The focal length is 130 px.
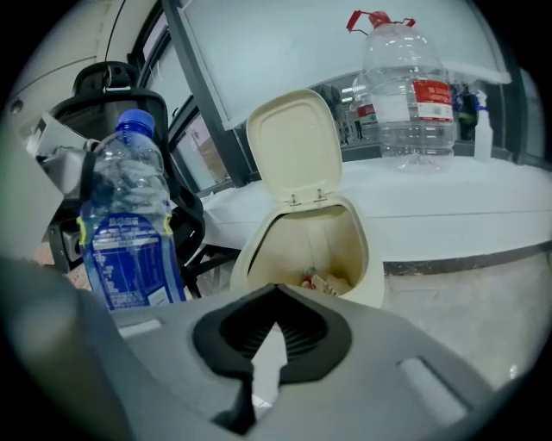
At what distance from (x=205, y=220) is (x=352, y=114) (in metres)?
1.033

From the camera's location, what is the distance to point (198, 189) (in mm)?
1354

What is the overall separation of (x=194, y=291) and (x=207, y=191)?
86.2 centimetres

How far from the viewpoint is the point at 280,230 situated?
33.5cm

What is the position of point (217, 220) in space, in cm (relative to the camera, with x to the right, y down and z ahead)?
(-32.0, 0.8, 66.6)

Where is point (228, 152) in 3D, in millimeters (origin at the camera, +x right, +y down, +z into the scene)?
(-287, -403, 701)

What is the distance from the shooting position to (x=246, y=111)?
0.596 meters

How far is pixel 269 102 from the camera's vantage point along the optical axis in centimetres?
21.1

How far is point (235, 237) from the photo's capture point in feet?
2.239

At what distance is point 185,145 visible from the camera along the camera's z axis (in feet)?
3.384

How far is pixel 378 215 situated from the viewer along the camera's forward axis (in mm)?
305

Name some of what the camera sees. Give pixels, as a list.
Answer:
- white table [483,199]
- cream trash bin [366,268]
- big clear water jug [401,96]

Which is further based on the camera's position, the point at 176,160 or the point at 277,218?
the point at 176,160

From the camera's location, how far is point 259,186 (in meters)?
0.642

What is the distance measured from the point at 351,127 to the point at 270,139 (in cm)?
60.9

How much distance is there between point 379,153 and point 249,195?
58.6cm

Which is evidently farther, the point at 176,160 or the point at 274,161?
the point at 176,160

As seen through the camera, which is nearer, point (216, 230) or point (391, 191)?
point (391, 191)
